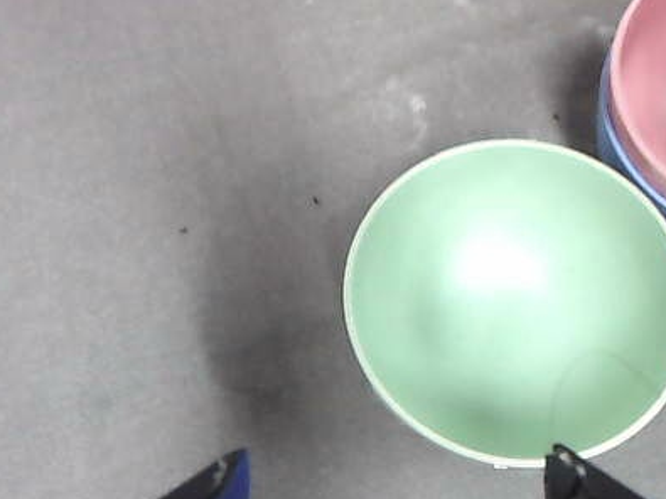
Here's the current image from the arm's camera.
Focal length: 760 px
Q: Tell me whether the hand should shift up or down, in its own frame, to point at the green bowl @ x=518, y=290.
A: down
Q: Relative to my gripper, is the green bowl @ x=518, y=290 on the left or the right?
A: right
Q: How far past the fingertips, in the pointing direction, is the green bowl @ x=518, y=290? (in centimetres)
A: 26.0
